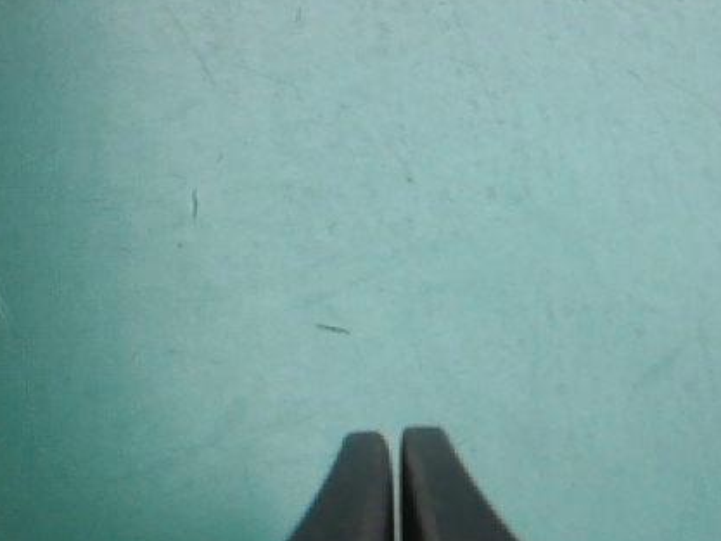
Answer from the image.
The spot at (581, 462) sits 24 cm from the camera.
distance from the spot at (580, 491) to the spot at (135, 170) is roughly 15 cm
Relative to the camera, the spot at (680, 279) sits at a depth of 26 cm.
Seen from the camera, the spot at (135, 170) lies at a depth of 23 cm.
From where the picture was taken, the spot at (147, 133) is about 24 cm away.
